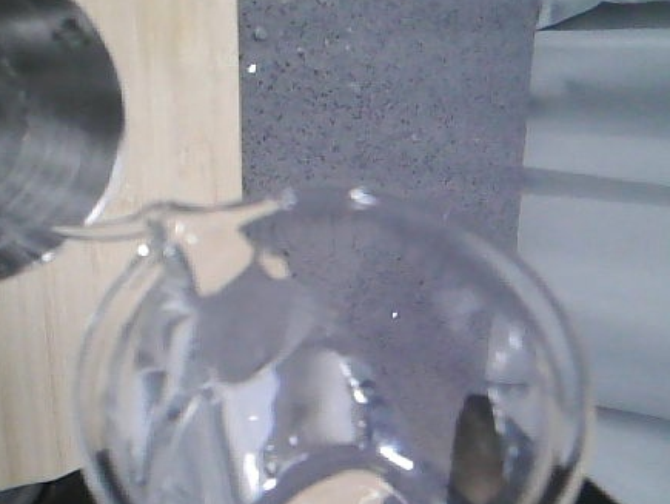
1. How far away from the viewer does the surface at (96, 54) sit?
~11.1 centimeters
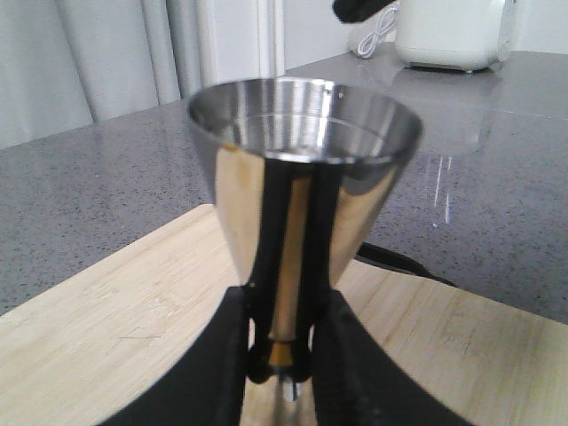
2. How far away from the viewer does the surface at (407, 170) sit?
~44.1 centimeters
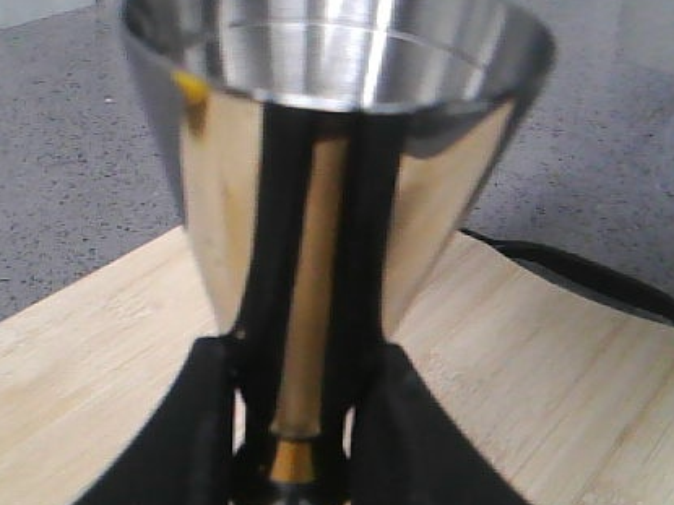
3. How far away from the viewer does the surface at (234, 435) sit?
~8.7 centimeters
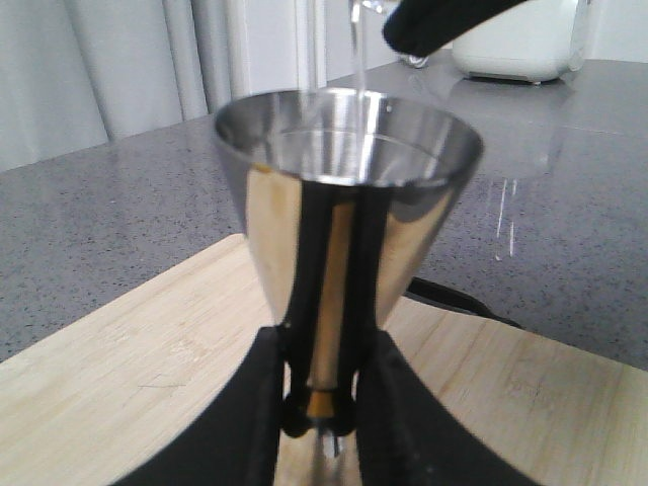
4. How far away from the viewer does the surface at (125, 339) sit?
~24.3 centimeters
